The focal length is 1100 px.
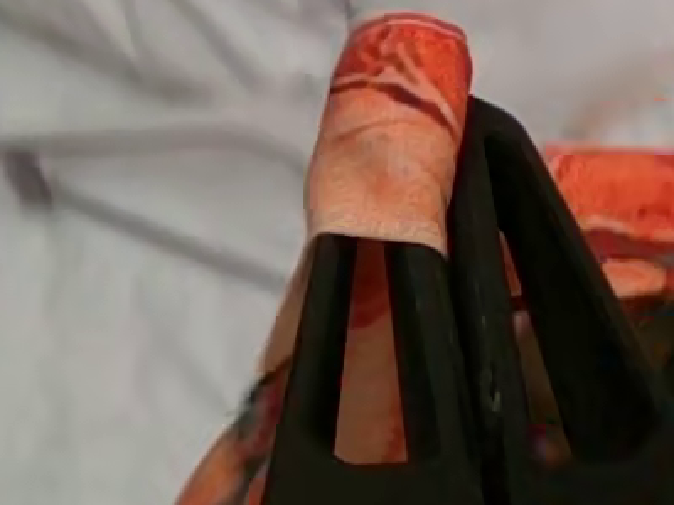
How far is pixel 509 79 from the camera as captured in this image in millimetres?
882

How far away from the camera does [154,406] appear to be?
759 mm

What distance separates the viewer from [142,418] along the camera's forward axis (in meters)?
0.753

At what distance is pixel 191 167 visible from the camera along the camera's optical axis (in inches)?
34.70

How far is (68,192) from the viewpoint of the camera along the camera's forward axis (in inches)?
34.38

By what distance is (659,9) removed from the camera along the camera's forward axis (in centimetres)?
89.2

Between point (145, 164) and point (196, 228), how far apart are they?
0.249 ft

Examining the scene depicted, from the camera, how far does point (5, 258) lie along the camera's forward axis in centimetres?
83.7

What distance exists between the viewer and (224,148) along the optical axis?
88.2 cm

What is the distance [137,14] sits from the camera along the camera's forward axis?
2.973ft

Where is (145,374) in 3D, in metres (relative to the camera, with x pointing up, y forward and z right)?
(-0.084, 0.775, -0.134)

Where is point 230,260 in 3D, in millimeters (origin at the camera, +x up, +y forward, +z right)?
(-4, 838, -81)

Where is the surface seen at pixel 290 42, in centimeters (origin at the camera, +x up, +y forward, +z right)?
(17.1, 88.0, -3.7)
